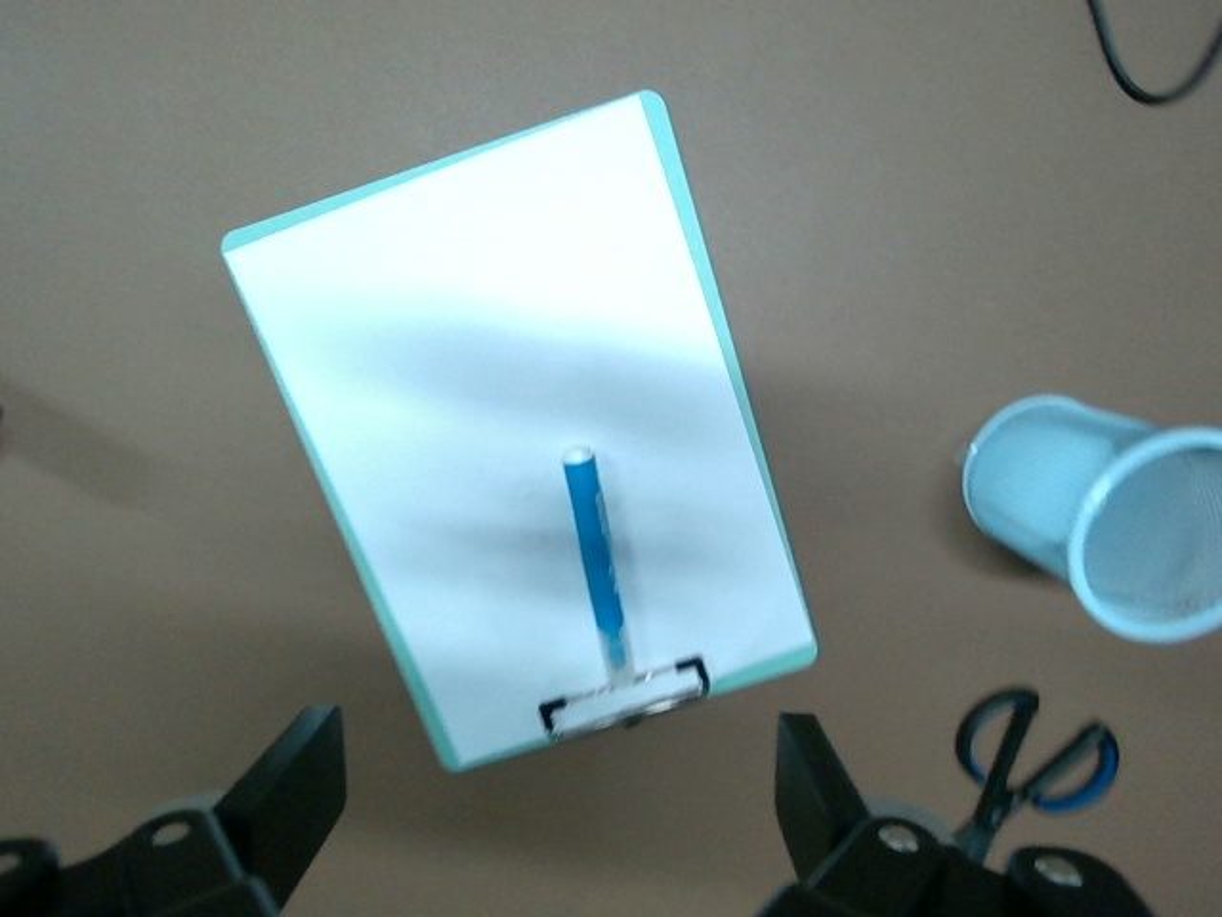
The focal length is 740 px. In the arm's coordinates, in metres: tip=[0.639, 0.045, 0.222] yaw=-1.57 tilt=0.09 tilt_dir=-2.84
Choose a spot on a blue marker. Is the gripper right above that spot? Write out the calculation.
Blue marker: at (579, 459)
Spot straight below the gripper: (578, 495)
Error right in the image: about 0.001 m
Error up in the image: about 0.017 m
Image right, in the arm's axes = (cos(yaw), sin(yaw)) = (cos(-1.57), sin(-1.57)) = (0.001, -1.000)
Image up, in the arm's axes = (-sin(yaw), cos(yaw)) = (1.000, 0.001)
Move = error right * image right + error up * image up = 0.001 * (0.001, -1.000) + 0.017 * (1.000, 0.001) = (0.017, -0.001) m
Target = tip + move = (0.639, 0.045) + (0.017, -0.001) = (0.656, 0.044) m
Length of the move = sqrt(0.017^2 + (-0.001)^2) = 0.017 m
Lined up (within 0.02 m)? 0.017 < 0.02, so yes
